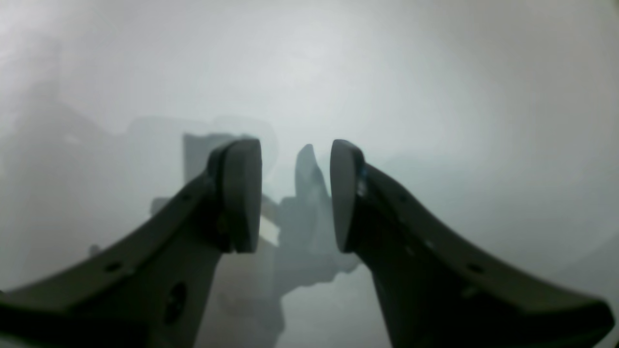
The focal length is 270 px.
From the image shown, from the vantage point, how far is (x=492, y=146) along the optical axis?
6.35 inches

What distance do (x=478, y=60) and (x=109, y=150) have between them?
0.670 ft

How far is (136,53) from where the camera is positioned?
12.6cm

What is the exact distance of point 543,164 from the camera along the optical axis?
169 millimetres

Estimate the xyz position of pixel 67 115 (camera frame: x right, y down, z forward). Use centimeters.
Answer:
(-12.0, -2.9, 13.0)

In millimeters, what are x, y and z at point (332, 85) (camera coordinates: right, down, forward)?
(12, -47, 141)

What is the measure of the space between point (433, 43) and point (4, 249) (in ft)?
0.856

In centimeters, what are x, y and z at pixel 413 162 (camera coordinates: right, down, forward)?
(6.2, -0.7, 15.8)

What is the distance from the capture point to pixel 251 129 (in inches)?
5.57

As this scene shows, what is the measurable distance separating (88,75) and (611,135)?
30.8cm

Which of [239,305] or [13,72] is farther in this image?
[239,305]

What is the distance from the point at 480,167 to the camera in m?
0.164

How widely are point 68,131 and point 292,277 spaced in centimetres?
14.6

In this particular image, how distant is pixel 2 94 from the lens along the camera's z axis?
124 millimetres

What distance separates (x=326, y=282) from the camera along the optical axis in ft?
0.570

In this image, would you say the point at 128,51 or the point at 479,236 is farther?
the point at 479,236

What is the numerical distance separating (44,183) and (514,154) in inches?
10.59

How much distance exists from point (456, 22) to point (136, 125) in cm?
17.6

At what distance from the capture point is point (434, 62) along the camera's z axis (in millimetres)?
144

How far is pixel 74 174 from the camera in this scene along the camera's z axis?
138 mm

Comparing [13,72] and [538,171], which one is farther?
[538,171]
